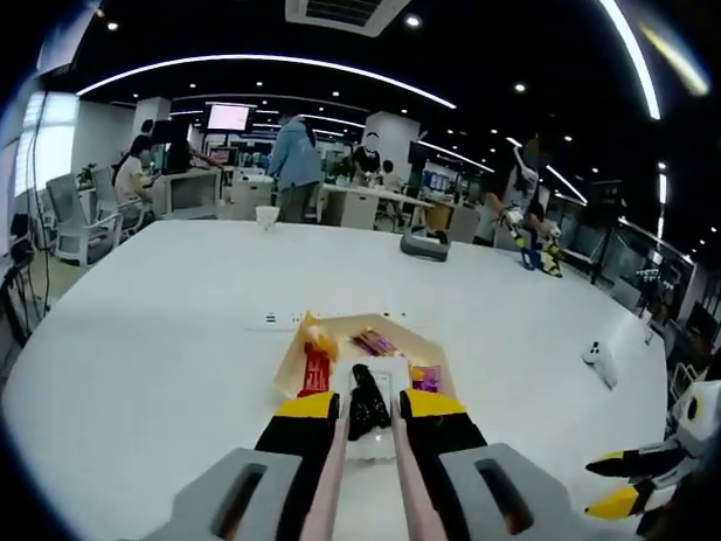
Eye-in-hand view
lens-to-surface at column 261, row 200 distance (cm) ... 231.3
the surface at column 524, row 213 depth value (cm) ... 134.7
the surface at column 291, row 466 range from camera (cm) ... 4.9
